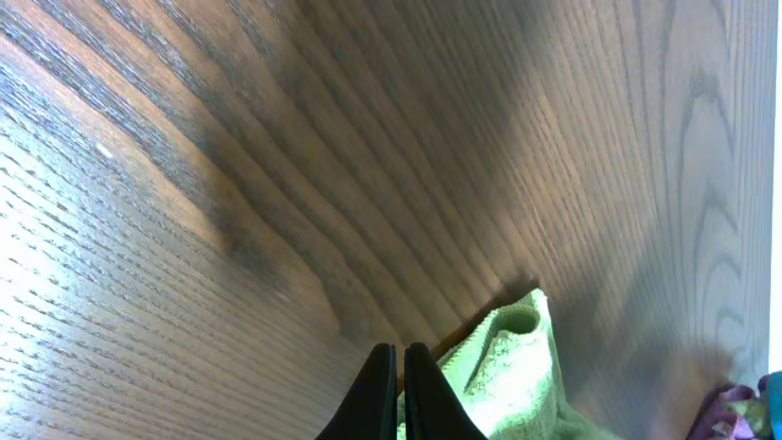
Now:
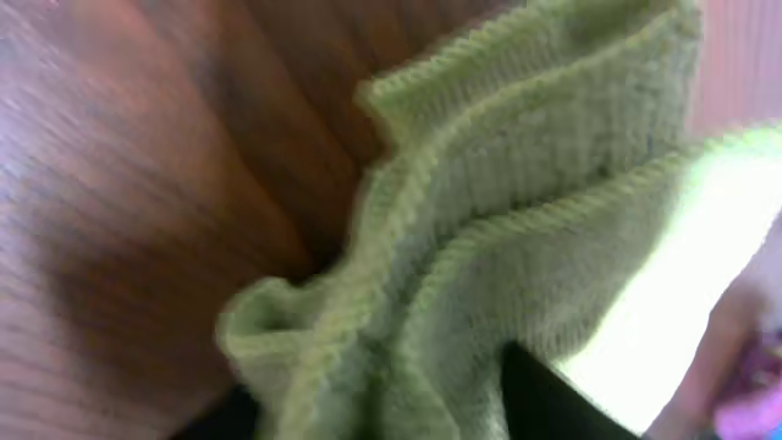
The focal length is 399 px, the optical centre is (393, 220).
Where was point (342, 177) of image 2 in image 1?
[441, 355]
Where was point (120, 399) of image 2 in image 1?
out of view
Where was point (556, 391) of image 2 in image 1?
on the gripper
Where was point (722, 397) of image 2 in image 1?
out of view
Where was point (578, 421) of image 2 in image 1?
on the gripper
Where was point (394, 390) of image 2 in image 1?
out of view
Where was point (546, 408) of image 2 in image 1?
on the gripper
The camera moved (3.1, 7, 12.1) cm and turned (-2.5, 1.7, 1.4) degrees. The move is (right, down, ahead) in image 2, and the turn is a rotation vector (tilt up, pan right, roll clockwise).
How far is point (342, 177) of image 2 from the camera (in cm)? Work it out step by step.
In image 1: (441, 355)
Lens distortion: small
Without the rotation = (441, 355) rotated by (2.5, -1.7, -1.4) degrees = (431, 334)
Parallax in y = 334 - 177 = 157 px
Pixels from centre = 334 - 220 = 114 px
Depth = (focal length · move down - pixels from centre · move ahead) / parallax = (399 · 7 - 114 · 12.1) / 157 = (2793 - 1379.4) / 157 = 1413.6 / 157 = 9.0 cm
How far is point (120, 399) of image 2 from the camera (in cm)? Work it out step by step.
In image 1: out of view, so can't triangulate
Depth by eye ≈ 7.7 cm
